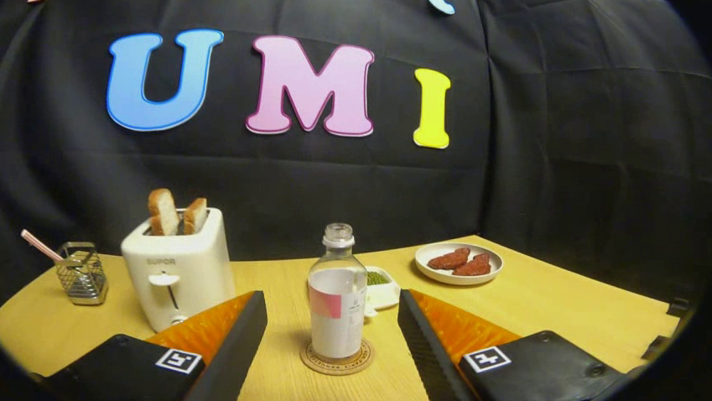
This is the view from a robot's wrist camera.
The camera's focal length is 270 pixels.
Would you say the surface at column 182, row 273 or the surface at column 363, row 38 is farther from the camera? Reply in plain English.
From the camera's viewpoint, the farther of the surface at column 182, row 273 and the surface at column 363, row 38 is the surface at column 363, row 38.
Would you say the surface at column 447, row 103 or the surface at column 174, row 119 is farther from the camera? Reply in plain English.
From the camera's viewpoint, the farther of the surface at column 447, row 103 and the surface at column 174, row 119 is the surface at column 447, row 103.
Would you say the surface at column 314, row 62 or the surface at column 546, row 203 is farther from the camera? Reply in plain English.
From the camera's viewpoint, the farther of the surface at column 314, row 62 and the surface at column 546, row 203 is the surface at column 546, row 203.
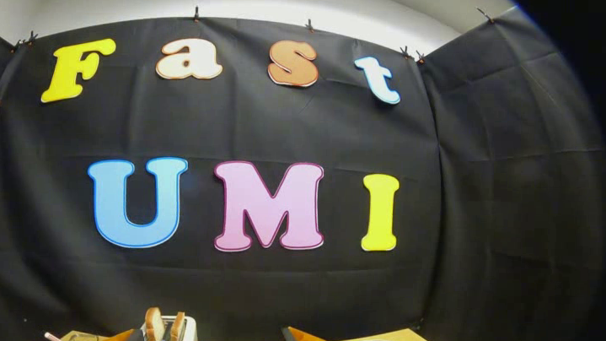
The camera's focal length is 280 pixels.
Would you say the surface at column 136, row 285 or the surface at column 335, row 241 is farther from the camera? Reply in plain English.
From the camera's viewpoint, the farther of the surface at column 136, row 285 and the surface at column 335, row 241 is the surface at column 335, row 241.
